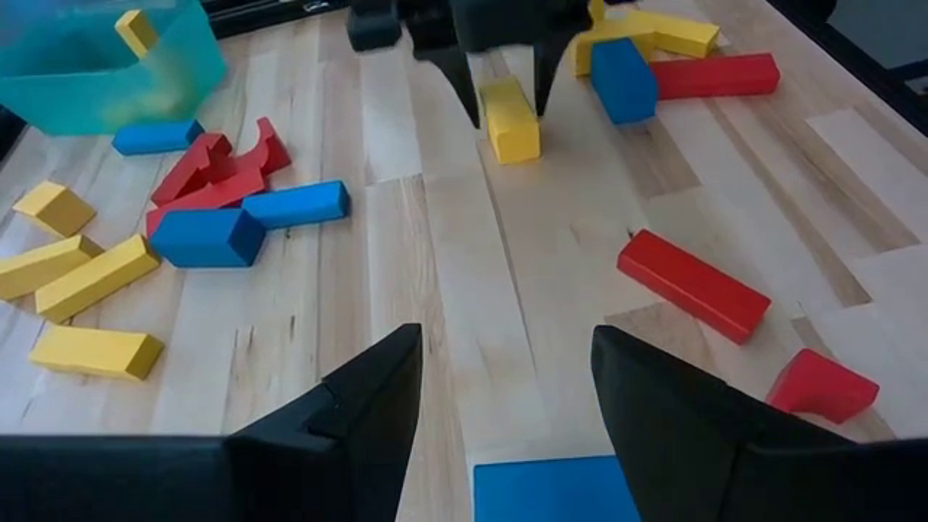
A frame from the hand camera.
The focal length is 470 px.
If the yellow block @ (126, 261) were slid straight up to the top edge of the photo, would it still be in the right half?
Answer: No.
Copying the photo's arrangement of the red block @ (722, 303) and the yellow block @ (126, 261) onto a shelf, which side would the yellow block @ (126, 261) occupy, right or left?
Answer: Left.
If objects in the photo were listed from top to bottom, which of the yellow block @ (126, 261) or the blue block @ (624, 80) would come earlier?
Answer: The blue block.
